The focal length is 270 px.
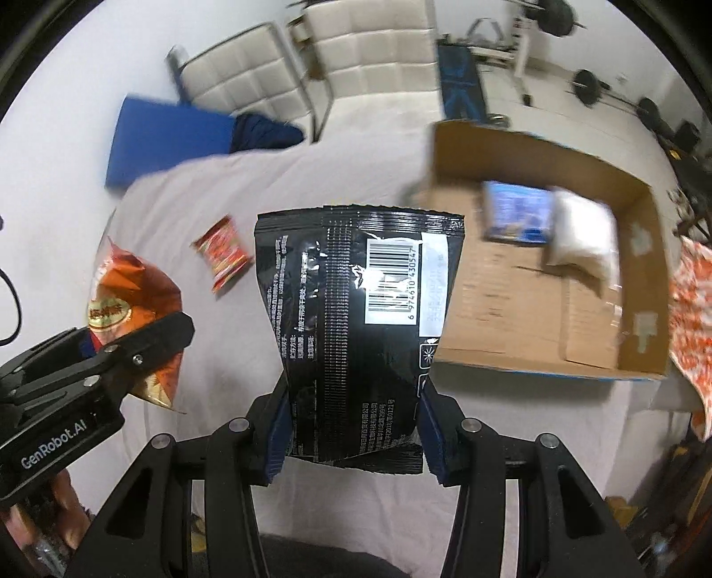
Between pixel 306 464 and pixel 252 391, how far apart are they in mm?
130

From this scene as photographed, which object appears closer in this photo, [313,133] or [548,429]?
[548,429]

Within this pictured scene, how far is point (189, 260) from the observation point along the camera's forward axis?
0.431 meters

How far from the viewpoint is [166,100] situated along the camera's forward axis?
587 mm

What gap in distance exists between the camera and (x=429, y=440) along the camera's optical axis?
0.080 metres

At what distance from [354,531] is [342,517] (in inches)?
1.29

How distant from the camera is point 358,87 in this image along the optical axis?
77.5cm

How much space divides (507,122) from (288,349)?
1571 millimetres

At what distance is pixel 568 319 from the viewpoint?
11.26 inches

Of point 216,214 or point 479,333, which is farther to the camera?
point 216,214

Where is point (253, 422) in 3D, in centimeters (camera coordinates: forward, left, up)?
(7.8, 3.2, -3.9)

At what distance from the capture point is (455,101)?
1.040 m

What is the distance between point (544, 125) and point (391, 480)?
72.38 inches

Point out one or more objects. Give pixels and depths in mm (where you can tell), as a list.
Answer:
- black packet (356,329): 93 mm
- brown cardboard box (534,319): 299 mm
- open cardboard box (637,356)

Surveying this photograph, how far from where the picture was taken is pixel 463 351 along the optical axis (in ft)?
1.009

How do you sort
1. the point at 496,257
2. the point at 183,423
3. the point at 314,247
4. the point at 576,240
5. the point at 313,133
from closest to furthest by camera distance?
the point at 314,247
the point at 576,240
the point at 496,257
the point at 183,423
the point at 313,133

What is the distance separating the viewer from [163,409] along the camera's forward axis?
15.51 inches

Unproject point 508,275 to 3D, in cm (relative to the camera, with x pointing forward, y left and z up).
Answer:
(31.5, -20.0, 3.3)
